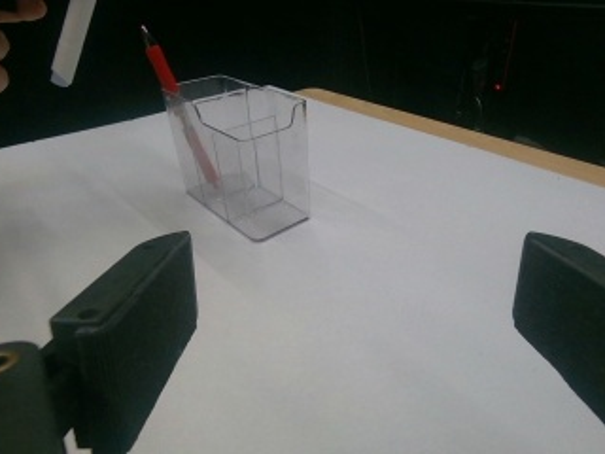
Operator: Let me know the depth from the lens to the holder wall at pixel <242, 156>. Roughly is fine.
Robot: I'd say 29 centimeters.
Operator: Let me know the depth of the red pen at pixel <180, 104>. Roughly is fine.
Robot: I'd say 33 centimeters.
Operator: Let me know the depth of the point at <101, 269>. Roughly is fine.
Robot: I'd say 31 centimeters.
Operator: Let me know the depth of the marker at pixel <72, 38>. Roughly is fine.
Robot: I'd say 26 centimeters.
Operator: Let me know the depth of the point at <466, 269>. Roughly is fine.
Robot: I'd say 29 centimeters.
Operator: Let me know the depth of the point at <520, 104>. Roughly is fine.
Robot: I'd say 199 centimeters.
